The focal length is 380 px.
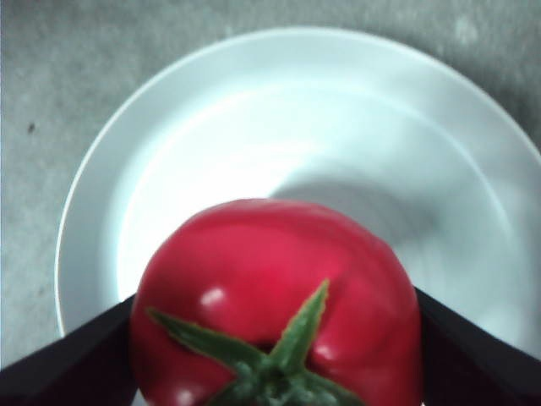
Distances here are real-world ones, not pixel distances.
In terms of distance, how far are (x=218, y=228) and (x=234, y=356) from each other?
29 mm

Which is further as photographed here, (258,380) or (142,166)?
(142,166)

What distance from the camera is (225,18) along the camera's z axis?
0.509ft

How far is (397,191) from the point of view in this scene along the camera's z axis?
0.455ft

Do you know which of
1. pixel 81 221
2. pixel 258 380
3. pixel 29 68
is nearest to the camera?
pixel 258 380

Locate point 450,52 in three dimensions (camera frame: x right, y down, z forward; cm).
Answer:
(6.2, -5.3, 13.6)

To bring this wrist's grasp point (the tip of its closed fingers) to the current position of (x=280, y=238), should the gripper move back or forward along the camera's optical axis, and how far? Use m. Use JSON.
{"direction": "back", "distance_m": 0.035}

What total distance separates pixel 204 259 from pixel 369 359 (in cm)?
4.3

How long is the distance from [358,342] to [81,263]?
0.12m

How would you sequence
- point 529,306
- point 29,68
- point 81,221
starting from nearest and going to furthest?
1. point 529,306
2. point 81,221
3. point 29,68

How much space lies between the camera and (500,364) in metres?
0.07

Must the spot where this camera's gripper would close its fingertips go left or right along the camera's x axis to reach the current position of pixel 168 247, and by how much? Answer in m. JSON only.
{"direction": "left", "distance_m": 0.028}

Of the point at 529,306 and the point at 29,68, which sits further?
the point at 29,68

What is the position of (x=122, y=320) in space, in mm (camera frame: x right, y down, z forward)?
(-39, 30, 95)

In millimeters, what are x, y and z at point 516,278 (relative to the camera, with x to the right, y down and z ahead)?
(80, 26, 128)

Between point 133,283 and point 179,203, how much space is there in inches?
1.61

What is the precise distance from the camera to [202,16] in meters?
0.16

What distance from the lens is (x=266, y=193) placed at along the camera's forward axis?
0.493 ft

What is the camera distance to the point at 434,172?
0.442 feet

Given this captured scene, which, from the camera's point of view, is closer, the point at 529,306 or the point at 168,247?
the point at 168,247

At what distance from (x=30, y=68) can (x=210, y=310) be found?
16.3 centimetres

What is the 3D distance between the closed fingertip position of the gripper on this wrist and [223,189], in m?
0.05

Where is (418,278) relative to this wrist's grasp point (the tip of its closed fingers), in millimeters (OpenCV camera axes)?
(50, -2, 15)

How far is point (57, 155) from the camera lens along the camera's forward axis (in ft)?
0.58

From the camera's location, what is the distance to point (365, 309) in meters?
0.08

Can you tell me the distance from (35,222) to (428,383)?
17.6 centimetres

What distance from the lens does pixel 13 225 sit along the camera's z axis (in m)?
0.18
